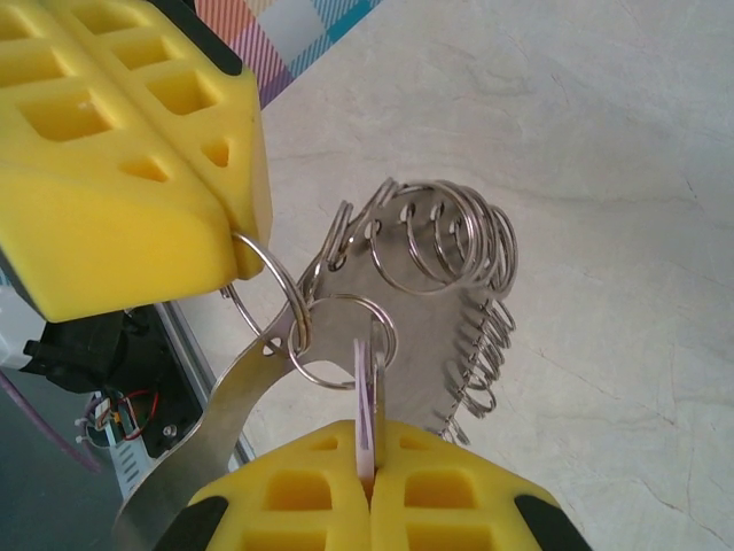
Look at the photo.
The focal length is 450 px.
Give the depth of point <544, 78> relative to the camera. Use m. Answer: around 0.492 meters
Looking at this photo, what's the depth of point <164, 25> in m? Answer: around 0.086 meters
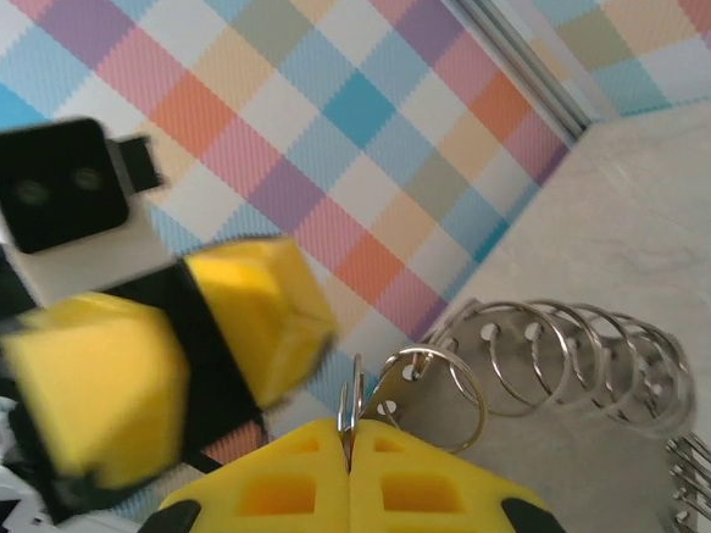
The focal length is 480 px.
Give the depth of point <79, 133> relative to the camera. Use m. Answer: around 0.162 meters
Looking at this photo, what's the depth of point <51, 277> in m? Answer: around 0.148 meters
